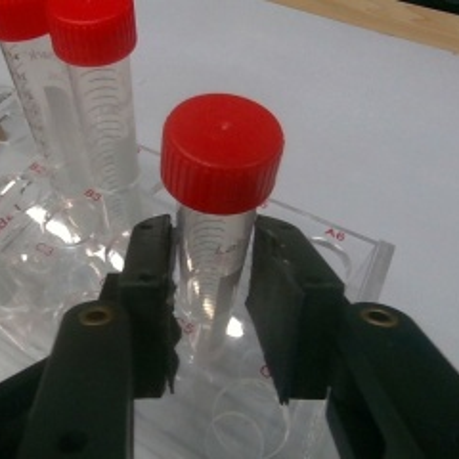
1. To grasp the red cap at (224,138), what opening width is needed? A rough figure will do. Tell me briefly.
Something like 2 centimetres.
2. How far does the red cap at (224,138) lie from the point of view of this shot? A rough figure will do. Tell me briefly.
6 centimetres.
